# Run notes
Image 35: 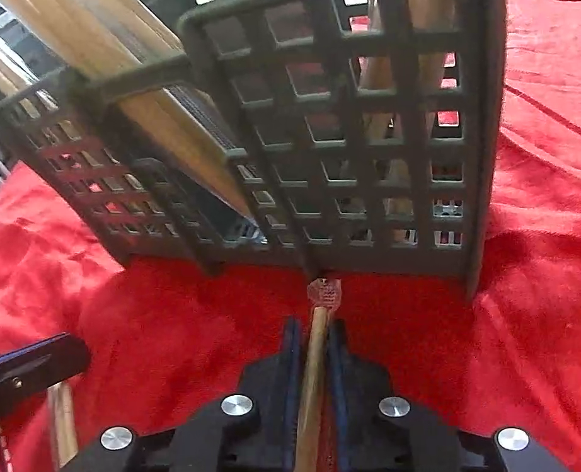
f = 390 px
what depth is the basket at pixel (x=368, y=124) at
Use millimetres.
Roughly 87mm
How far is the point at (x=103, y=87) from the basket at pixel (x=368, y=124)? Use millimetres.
Roughly 74mm
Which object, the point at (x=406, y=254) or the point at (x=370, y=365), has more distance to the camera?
The point at (x=406, y=254)
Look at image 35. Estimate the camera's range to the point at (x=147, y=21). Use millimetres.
Roughly 104mm
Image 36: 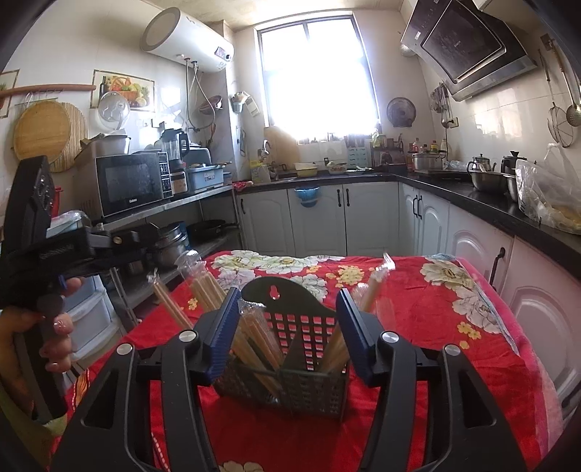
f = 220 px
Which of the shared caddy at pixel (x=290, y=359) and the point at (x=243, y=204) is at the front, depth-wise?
The shared caddy at pixel (x=290, y=359)
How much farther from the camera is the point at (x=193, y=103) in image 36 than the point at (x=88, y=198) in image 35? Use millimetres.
1452mm
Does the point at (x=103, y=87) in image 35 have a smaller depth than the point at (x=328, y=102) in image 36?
Yep
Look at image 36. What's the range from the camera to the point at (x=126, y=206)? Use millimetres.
Roughly 796mm
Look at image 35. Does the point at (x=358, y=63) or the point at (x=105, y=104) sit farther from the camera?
The point at (x=105, y=104)
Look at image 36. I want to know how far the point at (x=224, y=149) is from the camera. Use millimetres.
Roughly 1885mm
